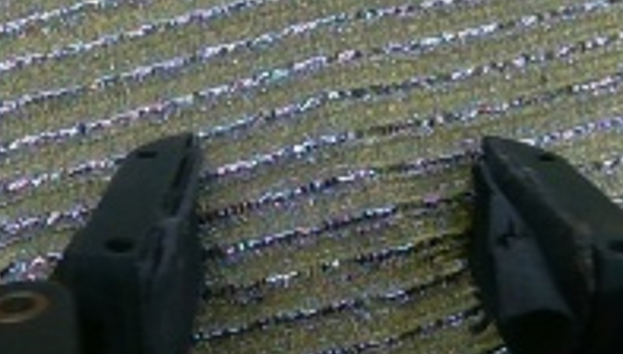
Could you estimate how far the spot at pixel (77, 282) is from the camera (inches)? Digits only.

2.7

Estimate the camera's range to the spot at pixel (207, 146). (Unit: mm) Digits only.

120

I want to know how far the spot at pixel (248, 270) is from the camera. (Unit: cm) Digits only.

11.6

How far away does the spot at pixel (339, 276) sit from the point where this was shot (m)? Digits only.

0.120

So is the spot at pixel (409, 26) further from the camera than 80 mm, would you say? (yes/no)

Yes.

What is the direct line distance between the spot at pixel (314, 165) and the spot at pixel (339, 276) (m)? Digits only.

0.020

